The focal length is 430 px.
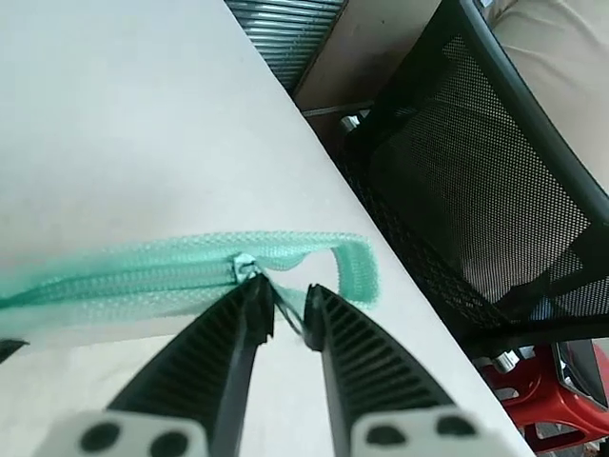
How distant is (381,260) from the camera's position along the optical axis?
14.95 inches

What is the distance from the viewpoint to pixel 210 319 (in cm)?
11.2

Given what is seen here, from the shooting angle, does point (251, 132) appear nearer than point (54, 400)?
No

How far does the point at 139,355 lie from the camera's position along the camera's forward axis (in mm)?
252

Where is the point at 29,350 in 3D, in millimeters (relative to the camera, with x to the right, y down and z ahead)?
(-141, 68, 227)

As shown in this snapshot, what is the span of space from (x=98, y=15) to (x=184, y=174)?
0.141 meters

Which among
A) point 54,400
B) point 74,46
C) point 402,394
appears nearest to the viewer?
point 402,394

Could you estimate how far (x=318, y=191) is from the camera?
375 millimetres

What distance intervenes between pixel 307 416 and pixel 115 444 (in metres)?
0.242

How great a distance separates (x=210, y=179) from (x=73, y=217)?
0.097 metres

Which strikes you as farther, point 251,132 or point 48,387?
point 251,132

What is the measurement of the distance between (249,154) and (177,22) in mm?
131

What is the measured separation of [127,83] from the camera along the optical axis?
31.8cm

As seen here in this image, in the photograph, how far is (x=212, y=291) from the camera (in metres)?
0.155

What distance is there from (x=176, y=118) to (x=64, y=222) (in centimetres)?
11.5

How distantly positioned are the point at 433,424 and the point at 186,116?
303 millimetres

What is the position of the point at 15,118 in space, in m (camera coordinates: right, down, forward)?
(-0.175, -0.064, 0.268)

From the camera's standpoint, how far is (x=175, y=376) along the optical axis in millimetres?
93

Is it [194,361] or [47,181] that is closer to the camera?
[194,361]

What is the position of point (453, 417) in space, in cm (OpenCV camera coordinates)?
(2.9, 3.6, 8.0)

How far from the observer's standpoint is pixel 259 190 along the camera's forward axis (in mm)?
343

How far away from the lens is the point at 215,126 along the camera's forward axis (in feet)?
1.133

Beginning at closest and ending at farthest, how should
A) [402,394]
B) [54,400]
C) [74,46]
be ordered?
1. [402,394]
2. [54,400]
3. [74,46]
